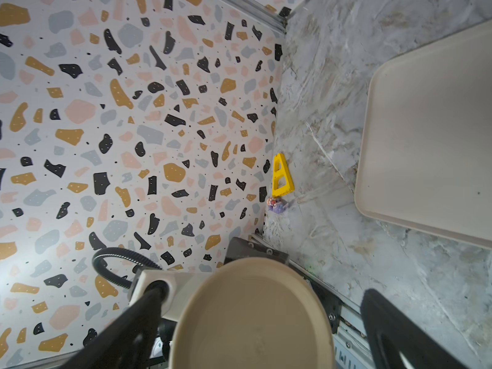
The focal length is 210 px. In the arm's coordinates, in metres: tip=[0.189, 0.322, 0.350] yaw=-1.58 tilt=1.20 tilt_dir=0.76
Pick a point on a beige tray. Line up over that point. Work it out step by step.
Beige tray: pixel (443, 139)
Spot straight below the gripper: (312, 294)
Offset right in the image ~ -0.020 m (as if seen from straight overhead; perspective puts the point's pixel right of the landing spot)
Offset up in the image ~ 0.165 m
Image right, in the arm's axes = (cos(yaw), sin(yaw)) = (cos(-1.58), sin(-1.58)) = (-0.009, -1.000)
Image up, in the arm's axes = (-sin(yaw), cos(yaw)) = (1.000, -0.009)
Move = offset right * image right + offset up * image up = -0.020 * (-0.009, -1.000) + 0.165 * (1.000, -0.009) = (0.165, 0.019) m
Target = tip + move = (0.189, 0.322) + (0.165, 0.019) = (0.354, 0.341) m
Distance to move = sqrt(0.165**2 + 0.019**2) = 0.166 m
Lined up before moving (within 0.02 m)? 0.166 >= 0.02, so no
